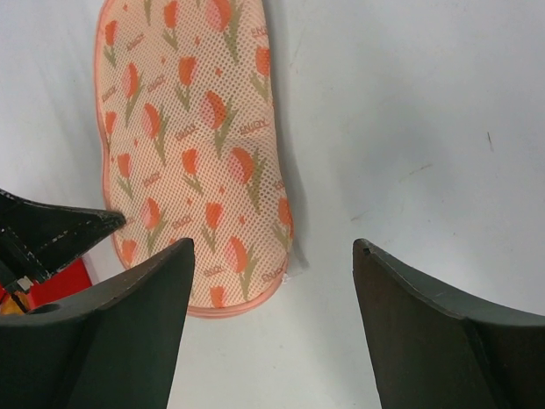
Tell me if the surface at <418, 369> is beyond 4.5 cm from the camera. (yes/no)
Yes
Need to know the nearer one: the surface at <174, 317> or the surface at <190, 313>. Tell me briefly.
The surface at <174, 317> is in front.
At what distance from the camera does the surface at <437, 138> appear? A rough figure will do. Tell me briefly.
I'd estimate 24 cm.
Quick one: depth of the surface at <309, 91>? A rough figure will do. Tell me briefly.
Looks like 28 cm.
